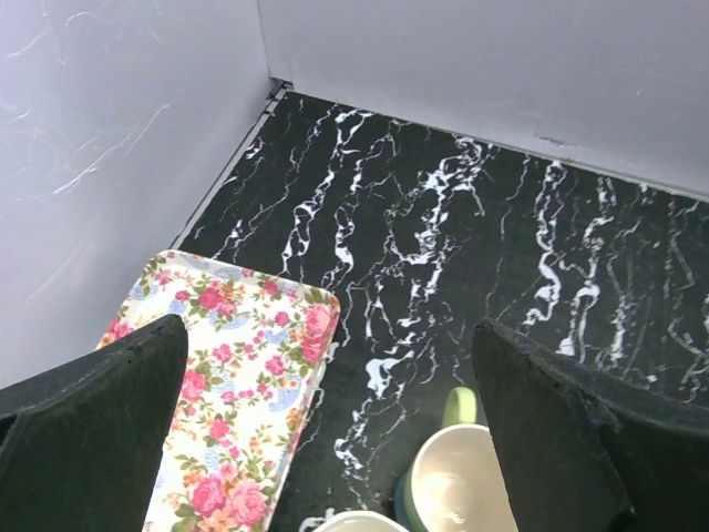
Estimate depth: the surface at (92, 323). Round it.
48 cm.
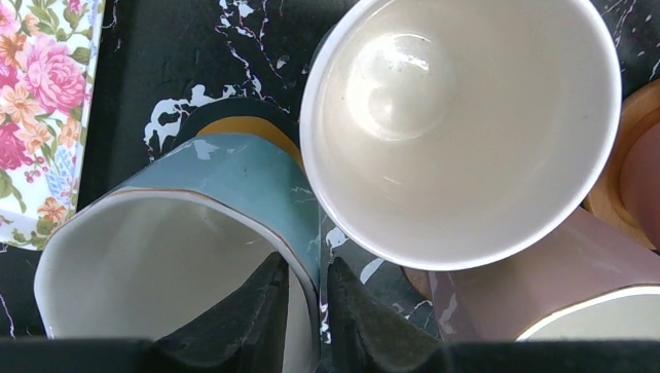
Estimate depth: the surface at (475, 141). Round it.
18 cm.
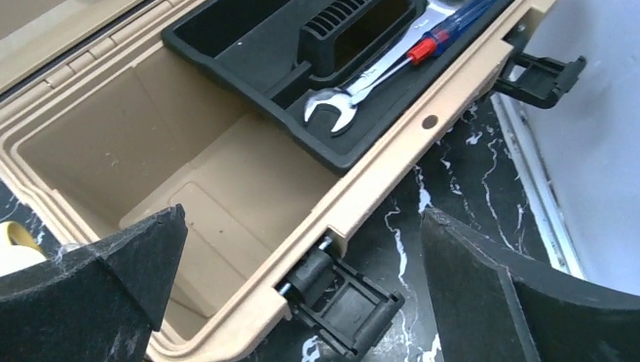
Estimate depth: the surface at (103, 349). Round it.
10 cm.
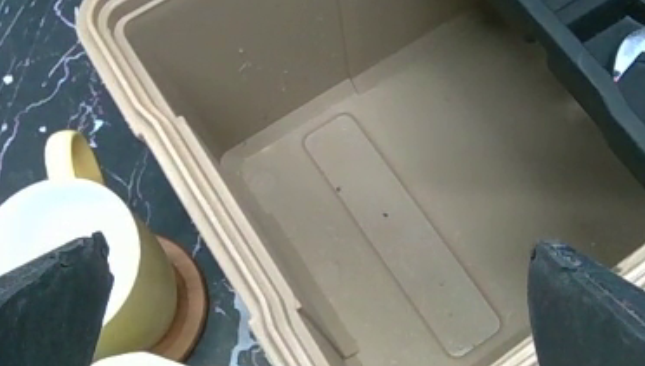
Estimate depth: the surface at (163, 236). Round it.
46 cm.
